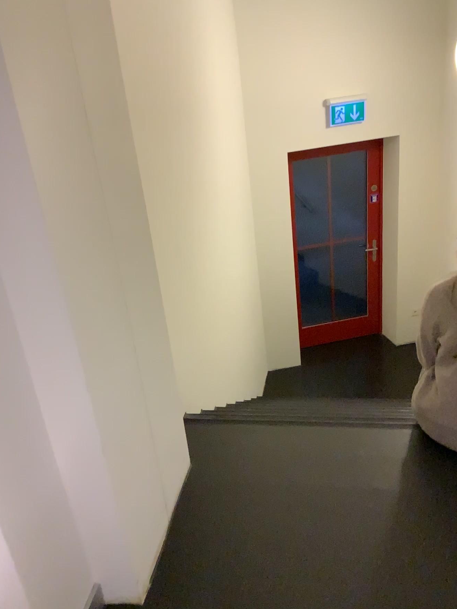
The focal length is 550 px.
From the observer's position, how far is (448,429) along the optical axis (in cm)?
187

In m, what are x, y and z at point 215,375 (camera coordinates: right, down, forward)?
(-0.08, 0.41, 3.16)

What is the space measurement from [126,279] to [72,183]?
0.37 metres

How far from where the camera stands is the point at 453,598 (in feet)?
4.76

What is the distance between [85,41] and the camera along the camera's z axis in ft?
4.27

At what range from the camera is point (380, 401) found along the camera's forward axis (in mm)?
2338

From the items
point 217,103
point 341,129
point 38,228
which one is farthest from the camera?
point 341,129

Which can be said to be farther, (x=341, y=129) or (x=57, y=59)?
(x=341, y=129)

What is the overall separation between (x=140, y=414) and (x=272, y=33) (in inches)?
147

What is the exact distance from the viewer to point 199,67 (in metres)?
3.10

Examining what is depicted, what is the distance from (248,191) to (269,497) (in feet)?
10.5

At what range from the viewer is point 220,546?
168 cm

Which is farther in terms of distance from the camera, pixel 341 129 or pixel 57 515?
pixel 341 129

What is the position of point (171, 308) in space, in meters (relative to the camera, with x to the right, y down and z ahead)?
(-0.26, 0.02, 2.45)

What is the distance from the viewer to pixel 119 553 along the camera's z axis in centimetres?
147

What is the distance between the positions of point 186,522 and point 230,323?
7.00 feet

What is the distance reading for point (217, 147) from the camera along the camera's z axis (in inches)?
138

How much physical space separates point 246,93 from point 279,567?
12.3 feet

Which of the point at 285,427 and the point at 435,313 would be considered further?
the point at 285,427

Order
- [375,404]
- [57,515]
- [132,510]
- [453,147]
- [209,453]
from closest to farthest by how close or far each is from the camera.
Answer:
[57,515], [132,510], [209,453], [375,404], [453,147]

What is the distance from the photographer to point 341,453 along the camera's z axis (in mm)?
2032

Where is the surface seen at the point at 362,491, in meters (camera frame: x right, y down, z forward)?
(0.45, 0.62, 1.83)

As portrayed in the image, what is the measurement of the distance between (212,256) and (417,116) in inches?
100
